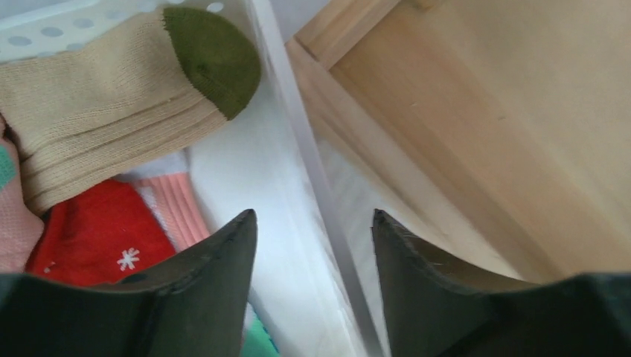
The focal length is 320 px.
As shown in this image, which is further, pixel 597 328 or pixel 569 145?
pixel 569 145

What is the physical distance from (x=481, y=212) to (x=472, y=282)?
158 mm

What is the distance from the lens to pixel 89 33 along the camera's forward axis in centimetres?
15.9

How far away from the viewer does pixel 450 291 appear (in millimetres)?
62

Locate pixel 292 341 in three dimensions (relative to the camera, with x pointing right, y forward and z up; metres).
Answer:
(-0.015, 0.193, -0.098)

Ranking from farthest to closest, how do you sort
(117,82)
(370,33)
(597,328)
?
1. (370,33)
2. (117,82)
3. (597,328)

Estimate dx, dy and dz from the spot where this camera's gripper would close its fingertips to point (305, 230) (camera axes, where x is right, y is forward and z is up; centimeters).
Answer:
(-0.5, 3.8, -1.2)

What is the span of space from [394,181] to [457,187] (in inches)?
1.66

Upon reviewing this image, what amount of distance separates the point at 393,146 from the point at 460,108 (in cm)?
5.0

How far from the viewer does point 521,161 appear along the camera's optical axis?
8.11 inches

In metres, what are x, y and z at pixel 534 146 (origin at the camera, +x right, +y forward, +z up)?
(0.141, 0.205, 0.022)

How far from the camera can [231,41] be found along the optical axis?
16.1 centimetres

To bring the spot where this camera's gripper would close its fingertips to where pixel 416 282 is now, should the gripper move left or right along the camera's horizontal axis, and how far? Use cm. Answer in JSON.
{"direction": "right", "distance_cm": 2.7}

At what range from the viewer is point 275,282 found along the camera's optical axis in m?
0.189

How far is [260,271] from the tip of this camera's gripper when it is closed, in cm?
5.9

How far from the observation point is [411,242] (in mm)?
101

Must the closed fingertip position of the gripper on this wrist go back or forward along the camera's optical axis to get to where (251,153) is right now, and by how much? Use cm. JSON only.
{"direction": "forward", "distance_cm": 3.1}

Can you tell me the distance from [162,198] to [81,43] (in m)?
0.088

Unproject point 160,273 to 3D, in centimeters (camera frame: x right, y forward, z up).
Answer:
(-3.9, 7.9, -2.3)

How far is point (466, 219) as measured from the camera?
205 mm

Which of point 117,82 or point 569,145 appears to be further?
point 569,145

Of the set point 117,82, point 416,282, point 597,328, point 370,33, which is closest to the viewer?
point 597,328

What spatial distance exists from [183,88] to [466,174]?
0.175 m

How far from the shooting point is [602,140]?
0.207 metres

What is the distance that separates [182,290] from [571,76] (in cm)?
25.3

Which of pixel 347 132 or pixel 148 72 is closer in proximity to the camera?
pixel 148 72

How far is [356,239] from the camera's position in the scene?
199mm
